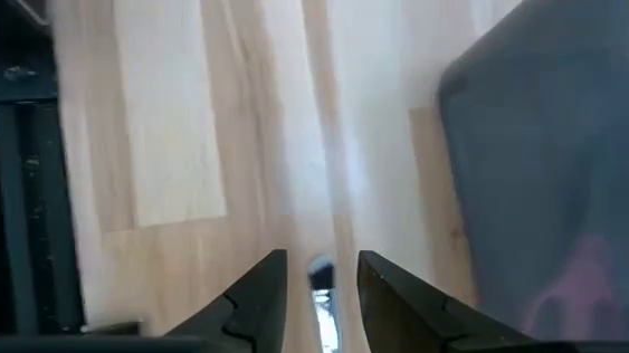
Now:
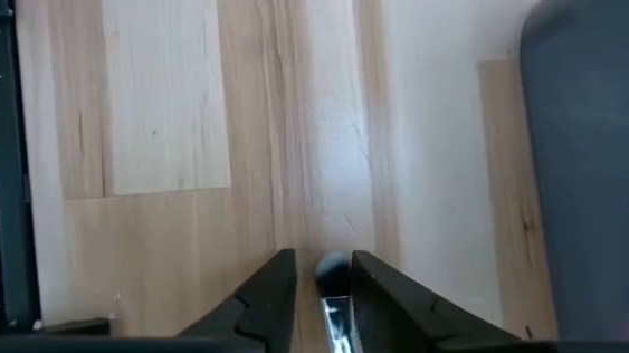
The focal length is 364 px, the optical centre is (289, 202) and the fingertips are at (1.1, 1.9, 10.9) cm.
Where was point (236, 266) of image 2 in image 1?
[231, 275]
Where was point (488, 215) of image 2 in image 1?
[423, 226]
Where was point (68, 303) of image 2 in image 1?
[106, 311]
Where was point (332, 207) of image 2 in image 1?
[303, 227]
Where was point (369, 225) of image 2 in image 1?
[332, 240]
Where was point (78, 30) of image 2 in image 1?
[105, 103]
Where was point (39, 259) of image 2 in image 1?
[83, 280]
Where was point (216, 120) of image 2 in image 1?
[212, 166]
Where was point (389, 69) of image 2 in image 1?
[341, 120]
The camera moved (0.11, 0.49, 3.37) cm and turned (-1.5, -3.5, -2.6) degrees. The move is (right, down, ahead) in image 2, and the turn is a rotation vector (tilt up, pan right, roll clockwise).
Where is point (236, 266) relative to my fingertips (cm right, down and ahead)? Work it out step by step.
In image 1: (231, 275)
Lens distortion: small
With the camera's turn undone = (231, 275) rotated by (1.5, 3.5, 2.6) degrees = (251, 262)
Shift in x = 251 - 236 = 15 px
Pixels from centre = 251 - 289 = -38 px
Depth = (focal length · move right - pixels from centre · move ahead) / shift = (364 · 0.11 - (-38) · 3.37) / 15 = (40.04 - (-128.06)) / 15 = 168.1 / 15 = 11.2 cm
Right of the camera = (x - centre x) · depth / focal length = (236 - 289) · 11.2 / 364 = -1.6 cm
Down from the camera = (y - centre y) · depth / focal length = (266 - 202) · 11.2 / 364 = 2.0 cm
Offset = (right, down, depth) - fingertips = (-1.6, 2.0, 11.2) - (1.1, 1.9, 10.9) = (-2.7, 0.1, 0.3) cm
Is that point where the fingertips would close? maybe
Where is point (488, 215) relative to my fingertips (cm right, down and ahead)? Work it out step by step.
In image 1: (423, 226)
Lens distortion: small
With the camera's turn undone = (423, 226) rotated by (1.5, 3.5, 2.6) degrees = (448, 224)
Shift in x = 448 - 488 = -40 px
Pixels from centre = 448 - 289 = 159 px
Depth = (focal length · move right - pixels from centre · move ahead) / shift = (364 · 0.11 - 159 · 3.37) / (-40) = (40.04 - 535.83) / (-40) = -495.79 / (-40) = 12.4 cm
Right of the camera = (x - centre x) · depth / focal length = (488 - 289) · 12.4 / 364 = 6.8 cm
Down from the camera = (y - centre y) · depth / focal length = (215 - 202) · 12.4 / 364 = 0.4 cm
Offset = (right, down, depth) - fingertips = (6.8, 0.4, 12.4) - (1.1, 1.9, 10.9) = (5.7, -1.5, 1.5) cm
Is that point where the fingertips would close? no
